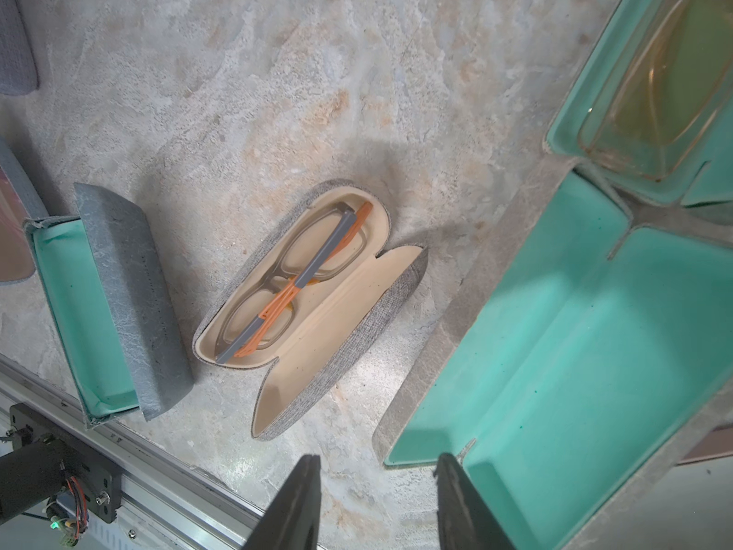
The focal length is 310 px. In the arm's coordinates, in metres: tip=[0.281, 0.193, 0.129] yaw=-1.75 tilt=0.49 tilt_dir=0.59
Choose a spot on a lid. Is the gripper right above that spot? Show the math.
Lid: at (692, 109)
Going straight down, the gripper lands at: (421, 385)
Offset right in the image ≈ 0.107 m
Offset up in the image ≈ 0.117 m
Image right, in the arm's axes = (cos(yaw), sin(yaw)) = (cos(-1.75), sin(-1.75)) = (-0.178, -0.984)
Image up, in the arm's axes = (-sin(yaw), cos(yaw)) = (0.984, -0.178)
Move = offset right × image right + offset up × image up = 0.107 × (-0.178, -0.984) + 0.117 × (0.984, -0.178) = (0.096, -0.126) m
Goal = tip + move = (0.281, 0.193) + (0.096, -0.126) = (0.377, 0.067) m
Distance to move = √(0.096² + (-0.126)²) = 0.158 m
Lined up (within 0.02 m)? 0.158 ≥ 0.02, so no
